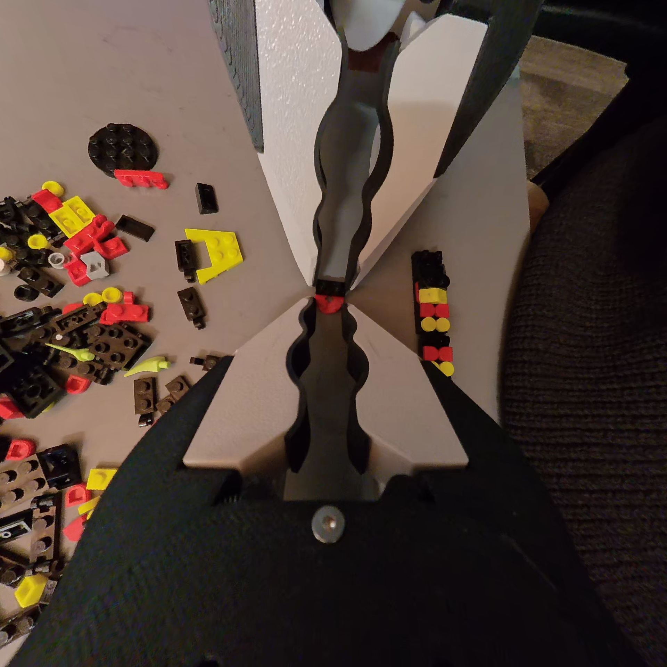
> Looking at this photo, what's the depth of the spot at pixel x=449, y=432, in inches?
About 2.8 in.
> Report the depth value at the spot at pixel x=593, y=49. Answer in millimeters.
About 177 mm.
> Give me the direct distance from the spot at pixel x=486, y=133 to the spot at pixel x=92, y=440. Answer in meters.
About 0.296 m.
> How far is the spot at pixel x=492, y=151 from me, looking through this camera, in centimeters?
About 19.5 cm.
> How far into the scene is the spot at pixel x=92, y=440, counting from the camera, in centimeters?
About 12.5 cm.
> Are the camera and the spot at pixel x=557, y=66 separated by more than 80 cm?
Yes.
